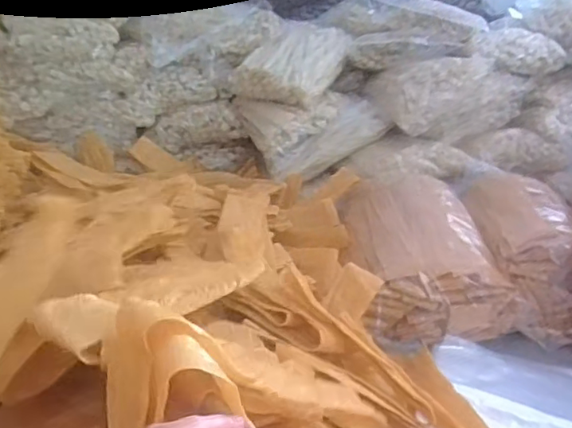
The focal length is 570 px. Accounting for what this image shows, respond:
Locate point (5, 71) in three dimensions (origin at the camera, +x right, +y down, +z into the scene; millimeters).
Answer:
(-800, -405, 1630)

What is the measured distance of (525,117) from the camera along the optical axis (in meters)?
1.620

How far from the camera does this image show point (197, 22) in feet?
5.520

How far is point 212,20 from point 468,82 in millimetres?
761

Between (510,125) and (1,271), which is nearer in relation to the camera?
(1,271)

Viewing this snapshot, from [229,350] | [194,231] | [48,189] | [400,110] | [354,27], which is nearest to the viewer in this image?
[229,350]

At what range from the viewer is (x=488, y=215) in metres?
1.330

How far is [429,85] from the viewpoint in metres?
1.511

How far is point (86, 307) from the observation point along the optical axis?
0.578m

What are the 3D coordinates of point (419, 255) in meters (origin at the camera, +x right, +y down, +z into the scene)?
(0.274, 0.086, 1.176)

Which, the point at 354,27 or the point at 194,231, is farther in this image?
the point at 354,27

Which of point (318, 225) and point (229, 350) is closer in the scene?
point (229, 350)

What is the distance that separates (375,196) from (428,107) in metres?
0.332

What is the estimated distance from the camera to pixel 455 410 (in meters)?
0.971

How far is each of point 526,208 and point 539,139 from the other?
1.248ft

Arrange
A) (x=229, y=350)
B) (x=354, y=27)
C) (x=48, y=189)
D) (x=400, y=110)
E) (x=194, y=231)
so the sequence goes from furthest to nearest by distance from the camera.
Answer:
(x=354, y=27)
(x=400, y=110)
(x=48, y=189)
(x=194, y=231)
(x=229, y=350)

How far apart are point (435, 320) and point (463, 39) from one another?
89.2 centimetres

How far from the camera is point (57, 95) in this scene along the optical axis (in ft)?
5.416

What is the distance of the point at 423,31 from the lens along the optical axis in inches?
66.87

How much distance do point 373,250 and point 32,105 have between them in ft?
3.542

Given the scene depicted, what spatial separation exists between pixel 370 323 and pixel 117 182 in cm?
70.1

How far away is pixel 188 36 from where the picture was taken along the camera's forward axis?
169.5 centimetres

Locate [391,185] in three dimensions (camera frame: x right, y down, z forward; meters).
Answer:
(0.255, -0.068, 1.384)
